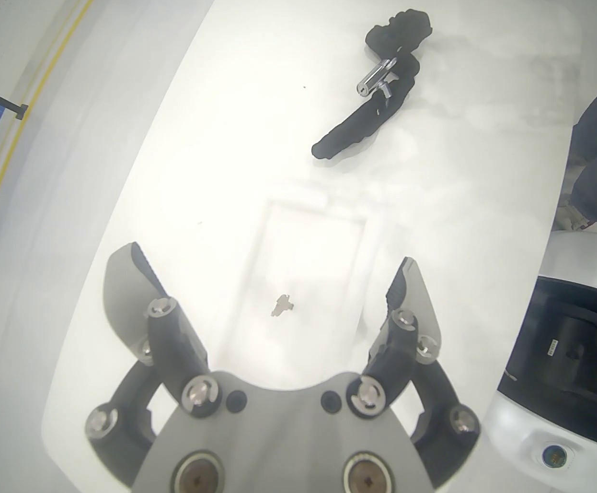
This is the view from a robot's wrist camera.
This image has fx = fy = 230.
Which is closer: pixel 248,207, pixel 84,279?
Pixel 248,207.
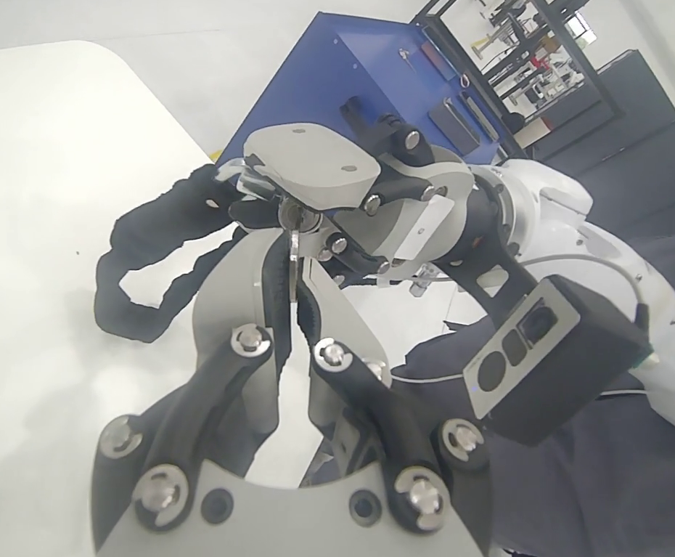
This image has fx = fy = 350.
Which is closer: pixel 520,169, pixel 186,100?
Pixel 520,169.
